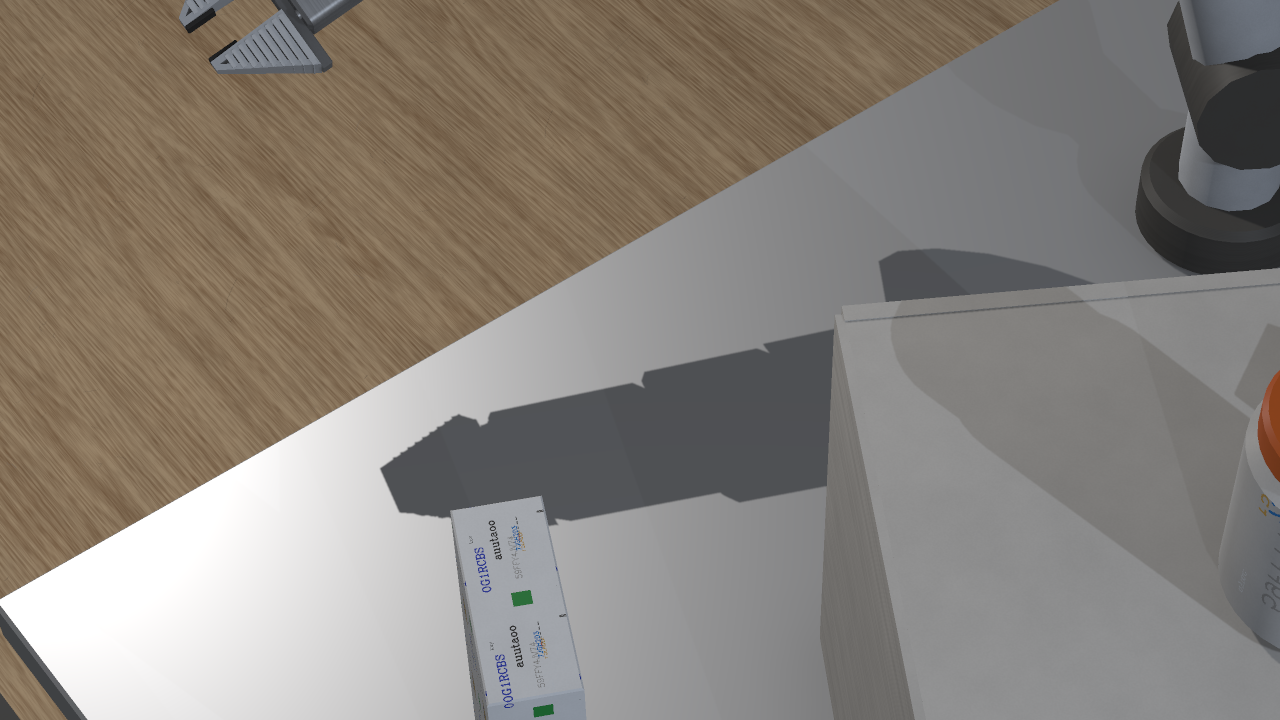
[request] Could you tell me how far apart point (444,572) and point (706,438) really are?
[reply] about 0.15 meters
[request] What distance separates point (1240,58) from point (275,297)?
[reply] about 1.25 meters
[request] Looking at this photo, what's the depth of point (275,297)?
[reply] about 2.42 meters
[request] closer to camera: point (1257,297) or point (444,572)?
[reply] point (1257,297)
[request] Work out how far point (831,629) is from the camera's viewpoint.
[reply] about 1.23 meters
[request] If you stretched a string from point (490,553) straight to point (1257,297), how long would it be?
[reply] about 0.33 meters
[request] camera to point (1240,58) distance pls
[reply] about 1.34 meters
